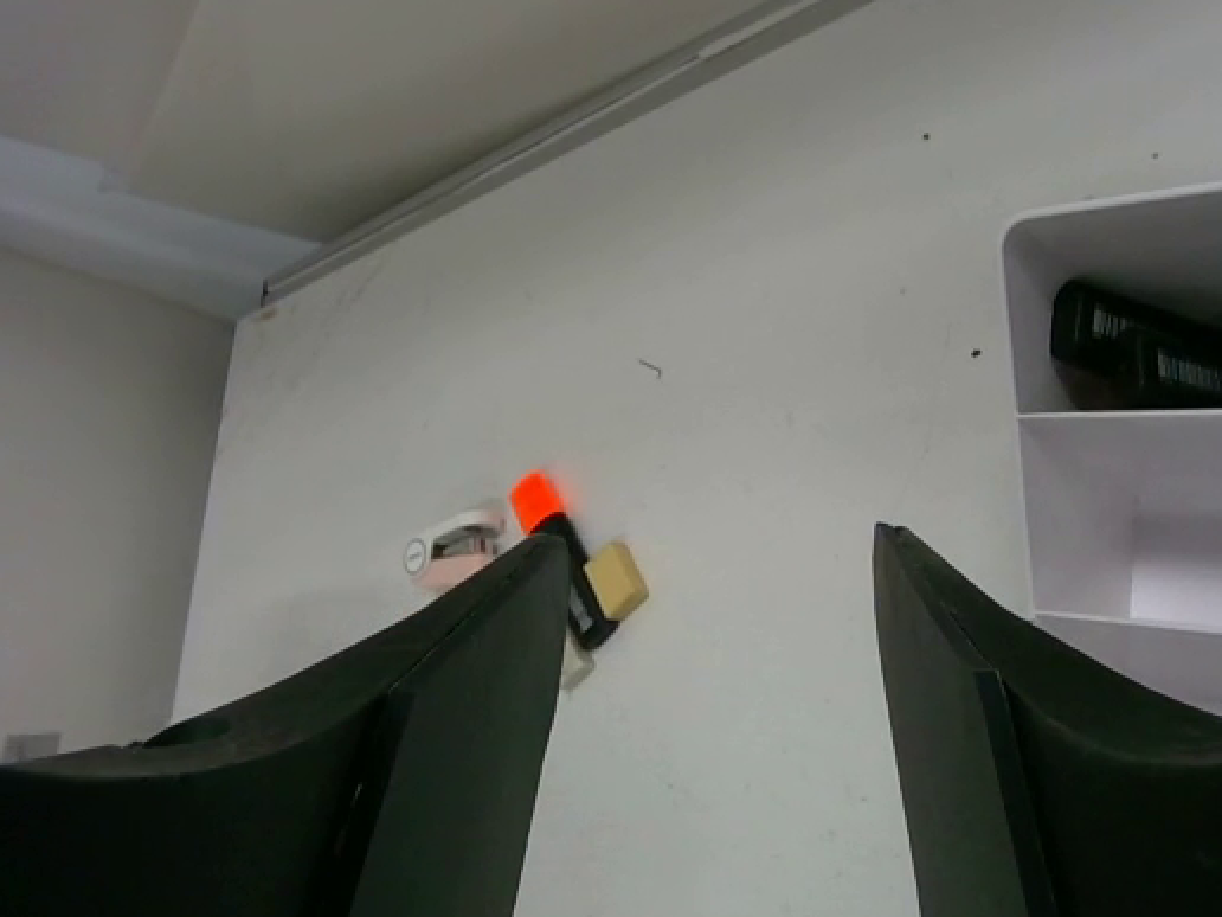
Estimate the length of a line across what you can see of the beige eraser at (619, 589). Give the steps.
True size ≈ 3.5 cm
Opposite edges: (600, 551), (631, 612)
Size in the image = √((631 - 600)² + (612 - 551)²) = 68 px
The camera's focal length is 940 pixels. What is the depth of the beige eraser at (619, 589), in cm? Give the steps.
Distance from the camera = focal length × true size / size in the image = 940 × 3.5 / 68 = 48.4 cm
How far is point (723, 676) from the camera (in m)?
0.42
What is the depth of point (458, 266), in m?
0.64
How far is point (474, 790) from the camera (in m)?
0.10
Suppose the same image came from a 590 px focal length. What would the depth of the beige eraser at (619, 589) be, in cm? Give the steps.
Distance from the camera = focal length × true size / size in the image = 590 × 3.5 / 68 = 30.4 cm
